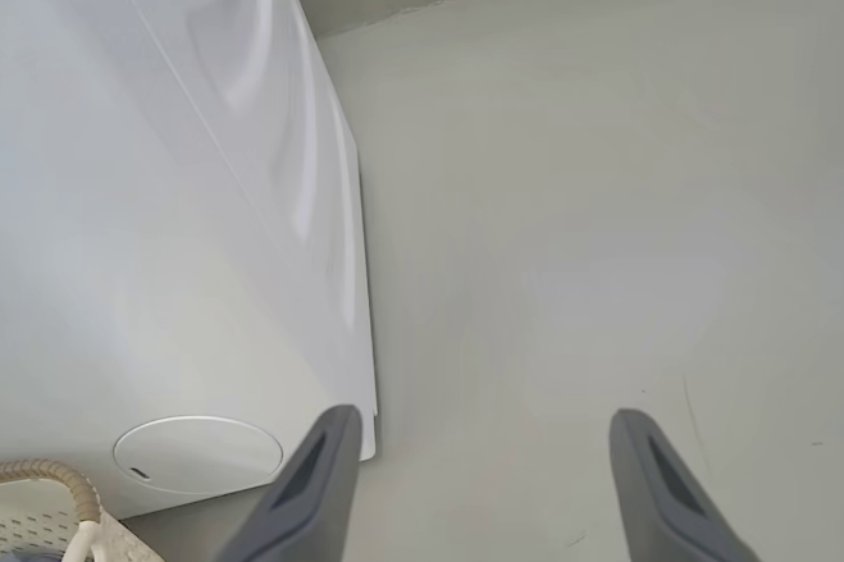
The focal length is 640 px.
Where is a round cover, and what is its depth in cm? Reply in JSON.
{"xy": [197, 453], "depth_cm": 41.6}
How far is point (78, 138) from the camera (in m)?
0.234
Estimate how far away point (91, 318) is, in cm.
30.8
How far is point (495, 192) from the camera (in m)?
0.644
